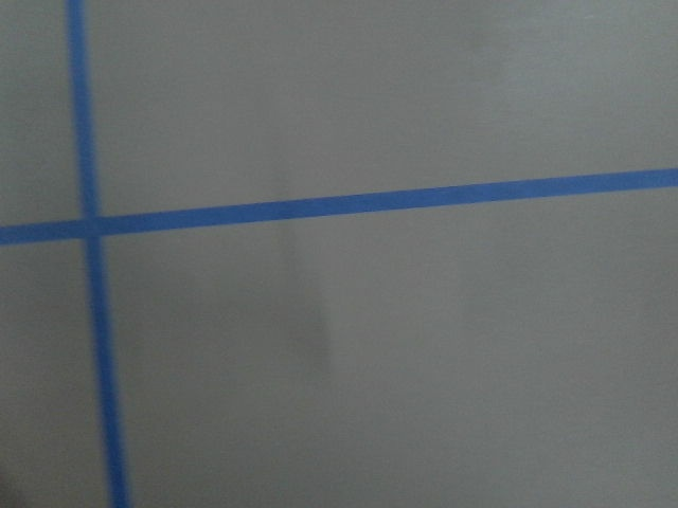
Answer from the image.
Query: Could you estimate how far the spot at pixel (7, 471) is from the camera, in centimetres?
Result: 26.0 cm
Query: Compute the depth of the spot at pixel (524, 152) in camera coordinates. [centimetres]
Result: 26.7 cm
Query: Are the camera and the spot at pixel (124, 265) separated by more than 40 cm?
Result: no
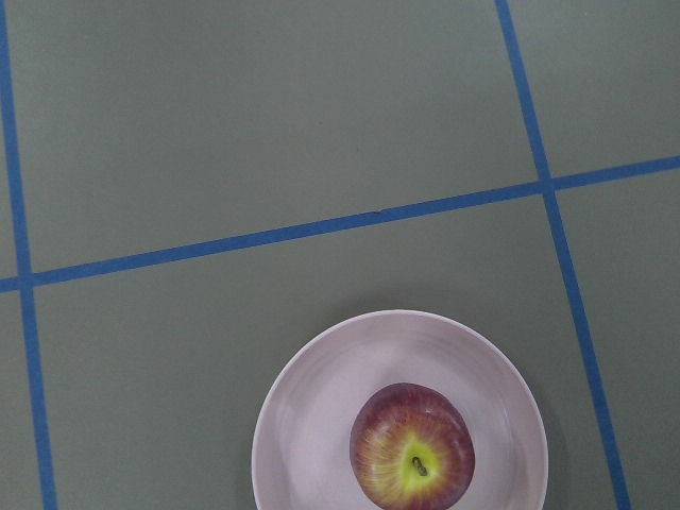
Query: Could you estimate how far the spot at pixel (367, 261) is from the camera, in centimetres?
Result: 36.2 cm
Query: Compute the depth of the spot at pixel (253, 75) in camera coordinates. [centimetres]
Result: 37.5 cm
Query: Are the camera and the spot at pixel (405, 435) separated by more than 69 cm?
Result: no
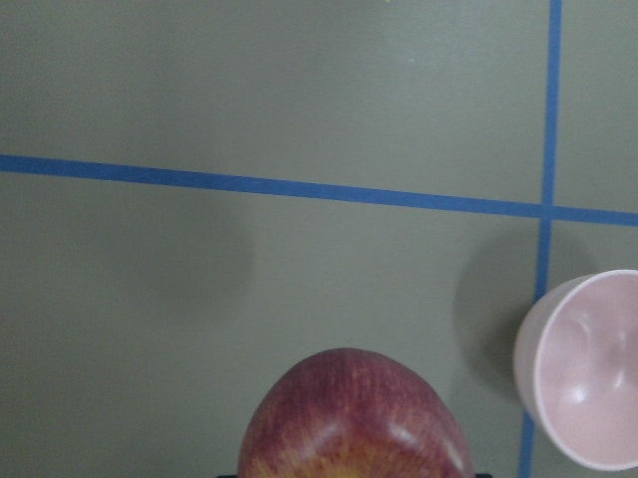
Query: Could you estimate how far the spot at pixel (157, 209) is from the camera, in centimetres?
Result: 29.0 cm
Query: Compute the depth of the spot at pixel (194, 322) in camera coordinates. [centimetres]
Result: 29.4 cm
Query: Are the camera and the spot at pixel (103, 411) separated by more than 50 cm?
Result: no
